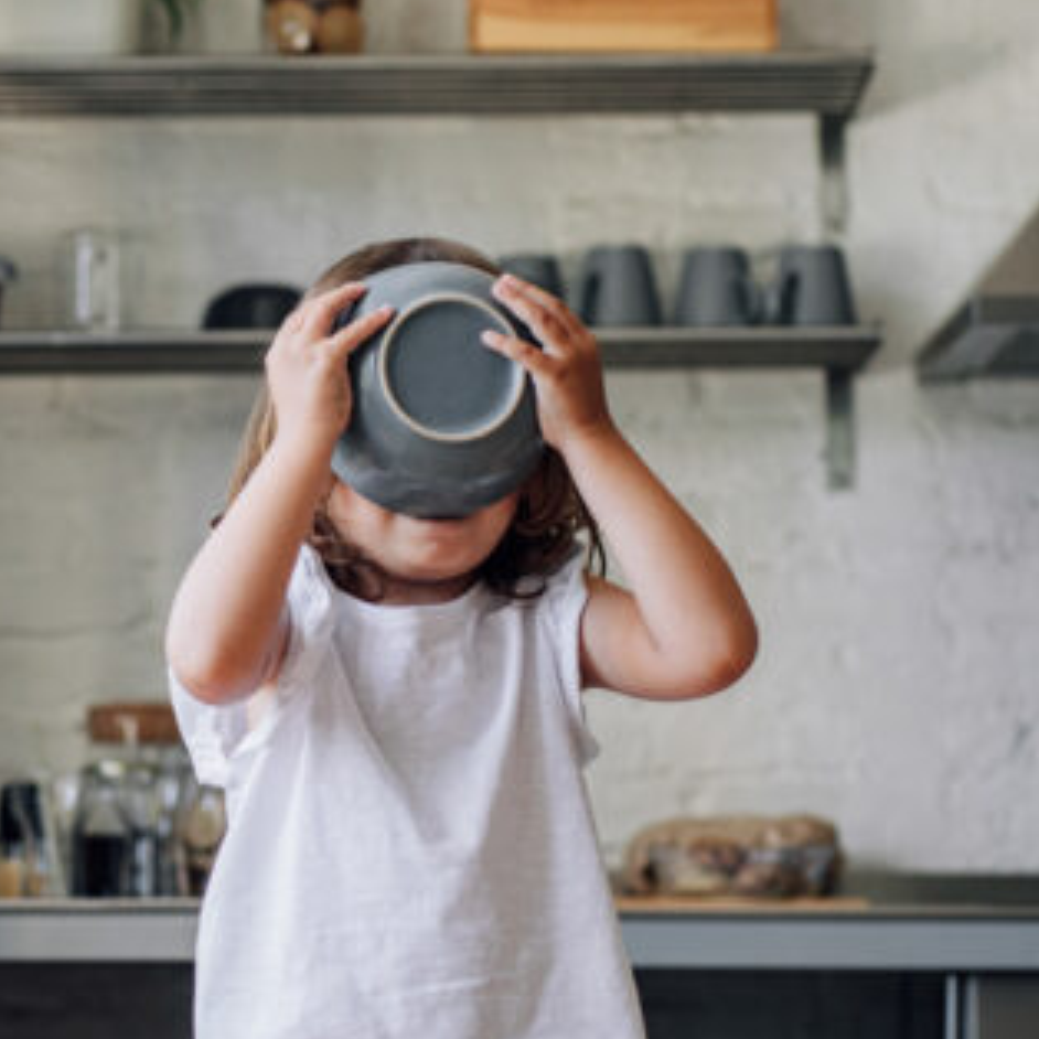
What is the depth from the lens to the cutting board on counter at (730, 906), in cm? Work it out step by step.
Opposite edges: (618, 904), (874, 906)
True size parallel to the image plane ≈ 26.0 cm
Apparent size = √((874 - 618)² + (906 - 904)²) = 256 px
Focal length ≈ 2590 px
Depth = focal length · true size / apparent size = 2590 · 26.0 / 256 = 263.0 cm
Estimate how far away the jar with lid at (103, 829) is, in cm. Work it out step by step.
Opposite edges: (99, 761), (99, 900)
True size parallel to the image plane ≈ 15.8 cm
Apparent size = 900 - 761 = 139 px
Depth = focal length · true size / apparent size = 2590 · 15.8 / 139 = 294.4 cm
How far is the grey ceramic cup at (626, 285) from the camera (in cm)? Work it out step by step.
Opposite edges: (621, 243), (621, 329)
True size parallel to the image plane ≈ 10.1 cm
Apparent size = 329 - 243 = 86 px
Depth = focal length · true size / apparent size = 2590 · 10.1 / 86 = 304.2 cm
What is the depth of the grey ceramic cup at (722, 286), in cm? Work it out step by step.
Opposite edges: (673, 304), (761, 304)
True size parallel to the image plane ≈ 10.3 cm
Apparent size = 761 - 673 = 88 px
Depth = focal length · true size / apparent size = 2590 · 10.3 / 88 = 303.1 cm
